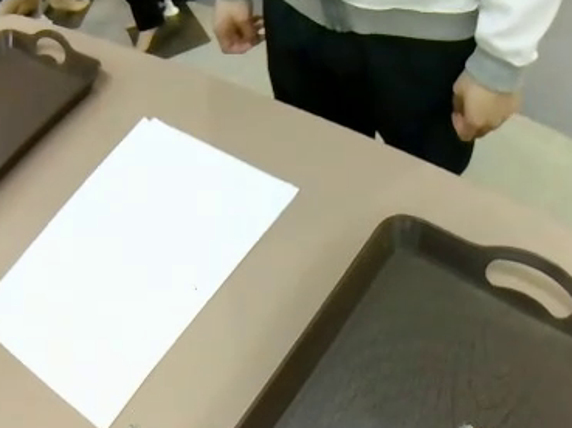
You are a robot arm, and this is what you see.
I'd like to know which is nearer the camera: point 109,255 or point 312,380.
point 312,380
Estimate depth: point 101,265. Give it in cm. Round it. Number only.
53
Okay, how far behind point 355,189 does point 242,67 sit? Give it in cm. Round it. Number only.
148
depth from camera for point 560,92
Give it in cm. Round it. Number only.
181
Determine whether point 293,258 is positioned at a distance of less than 100 centimeters from the camera.
yes
